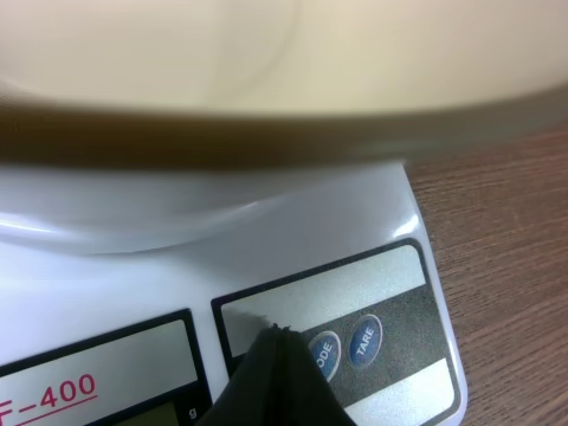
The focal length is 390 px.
From the viewpoint of this photo, the spot at pixel 227,378 is 9.2 cm away.
From the viewpoint of this photo, the spot at pixel 137,289 is 8.7 cm away.
From the viewpoint of this photo, the spot at pixel 527,168 is 18.2 cm away.
From the viewpoint of this photo, the spot at pixel 486,208 is 16.5 cm away.
